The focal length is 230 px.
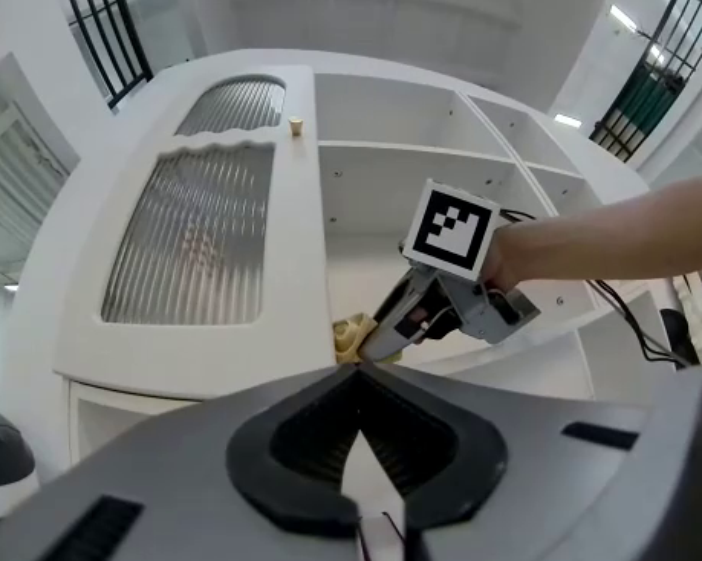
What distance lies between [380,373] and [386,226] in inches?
17.98

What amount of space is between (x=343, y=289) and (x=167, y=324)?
0.337 metres

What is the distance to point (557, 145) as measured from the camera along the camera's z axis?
455 millimetres

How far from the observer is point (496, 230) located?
0.193 meters

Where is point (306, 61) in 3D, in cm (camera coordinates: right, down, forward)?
(-29.6, -139.0, 107.7)

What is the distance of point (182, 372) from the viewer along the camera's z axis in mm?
160

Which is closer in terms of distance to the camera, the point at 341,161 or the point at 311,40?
the point at 341,161

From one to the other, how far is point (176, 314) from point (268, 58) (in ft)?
6.156

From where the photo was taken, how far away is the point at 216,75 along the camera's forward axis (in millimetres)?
354

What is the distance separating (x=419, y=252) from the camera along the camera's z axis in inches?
6.93

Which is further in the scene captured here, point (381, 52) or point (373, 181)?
point (381, 52)

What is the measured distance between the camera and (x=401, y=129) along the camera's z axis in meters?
0.572

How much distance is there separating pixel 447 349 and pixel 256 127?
53.5 centimetres

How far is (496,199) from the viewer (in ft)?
1.419

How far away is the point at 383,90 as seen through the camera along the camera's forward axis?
18.38 inches

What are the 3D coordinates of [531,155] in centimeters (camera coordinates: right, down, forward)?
(57.9, -38.0, 55.2)

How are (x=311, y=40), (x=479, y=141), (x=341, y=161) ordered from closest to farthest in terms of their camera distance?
(x=341, y=161)
(x=479, y=141)
(x=311, y=40)

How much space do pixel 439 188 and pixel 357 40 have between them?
3974 millimetres

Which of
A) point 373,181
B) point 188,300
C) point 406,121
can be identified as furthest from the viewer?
point 406,121

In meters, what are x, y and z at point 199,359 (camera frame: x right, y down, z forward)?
(-0.120, 0.067, 0.166)

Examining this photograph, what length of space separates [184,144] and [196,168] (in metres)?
0.057

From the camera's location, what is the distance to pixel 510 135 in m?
0.586

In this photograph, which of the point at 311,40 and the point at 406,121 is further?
the point at 311,40
